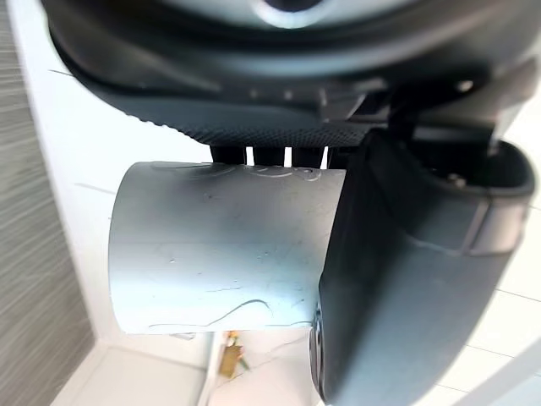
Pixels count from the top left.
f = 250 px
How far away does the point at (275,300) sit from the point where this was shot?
~8.1 centimeters.
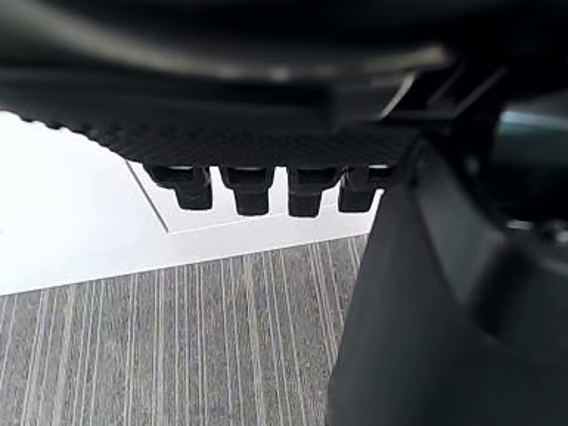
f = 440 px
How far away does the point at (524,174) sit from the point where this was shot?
~5.1 centimeters.
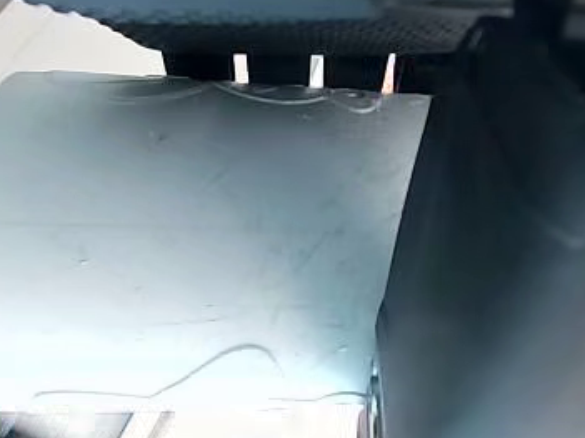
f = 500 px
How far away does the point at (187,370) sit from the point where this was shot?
~8.6 centimeters.
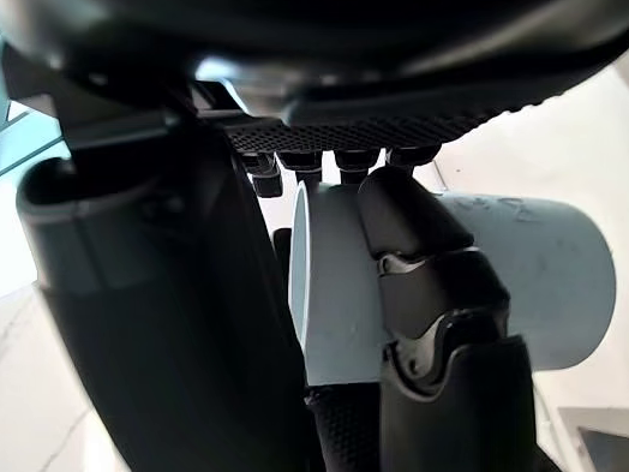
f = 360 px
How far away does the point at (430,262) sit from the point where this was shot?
~7.9 centimeters.
